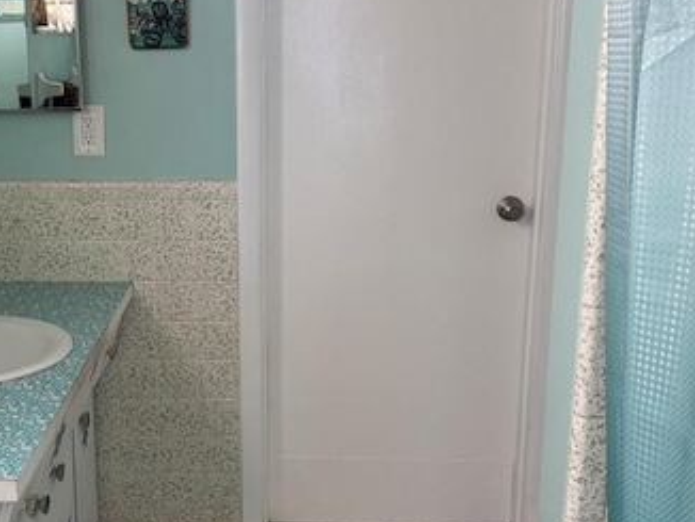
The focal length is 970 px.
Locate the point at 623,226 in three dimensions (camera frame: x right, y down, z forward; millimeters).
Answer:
(272, -34, 1008)

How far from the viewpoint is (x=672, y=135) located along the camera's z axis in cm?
90

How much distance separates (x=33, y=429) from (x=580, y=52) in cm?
102

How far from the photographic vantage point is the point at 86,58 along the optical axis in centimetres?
248

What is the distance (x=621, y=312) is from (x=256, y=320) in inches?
69.4

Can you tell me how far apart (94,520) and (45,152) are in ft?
3.37

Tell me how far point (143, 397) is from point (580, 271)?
1746mm

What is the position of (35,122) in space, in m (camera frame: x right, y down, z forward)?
(-0.83, -0.37, 2.51)

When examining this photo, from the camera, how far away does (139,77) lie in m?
2.50

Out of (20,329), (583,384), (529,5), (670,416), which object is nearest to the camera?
(670,416)

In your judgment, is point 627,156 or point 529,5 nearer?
point 627,156

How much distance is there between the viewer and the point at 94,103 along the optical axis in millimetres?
2508

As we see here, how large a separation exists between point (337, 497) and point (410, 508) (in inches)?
8.7

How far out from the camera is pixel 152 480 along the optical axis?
275 cm

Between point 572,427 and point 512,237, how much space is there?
62.8 inches

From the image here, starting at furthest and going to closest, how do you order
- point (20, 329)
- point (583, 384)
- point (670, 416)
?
point (20, 329)
point (583, 384)
point (670, 416)

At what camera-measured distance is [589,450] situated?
3.97 feet

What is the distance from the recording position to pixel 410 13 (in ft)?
8.68

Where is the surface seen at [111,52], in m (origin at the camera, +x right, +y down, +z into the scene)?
(-0.62, -0.55, 2.48)

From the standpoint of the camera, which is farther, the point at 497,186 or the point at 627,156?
the point at 497,186

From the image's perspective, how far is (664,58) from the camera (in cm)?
89

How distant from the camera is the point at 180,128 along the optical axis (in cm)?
254
